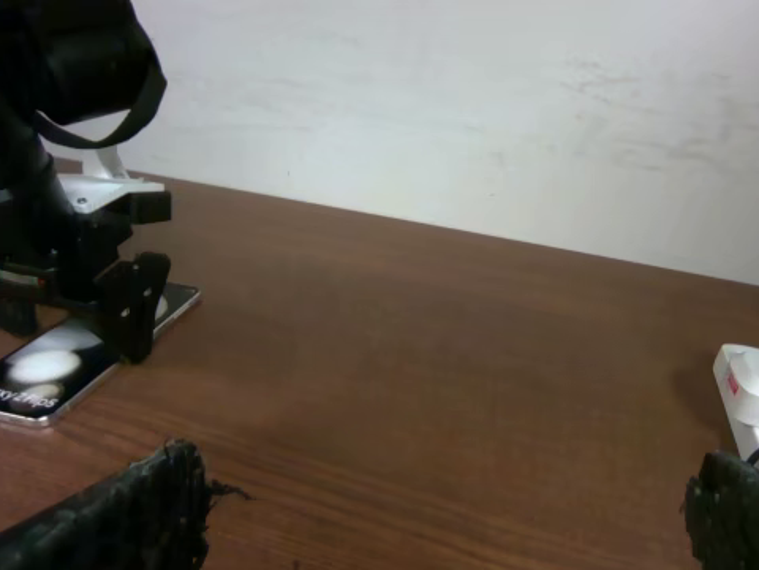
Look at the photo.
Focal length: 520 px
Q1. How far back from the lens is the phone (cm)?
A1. 32.9 cm

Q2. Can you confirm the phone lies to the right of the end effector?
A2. no

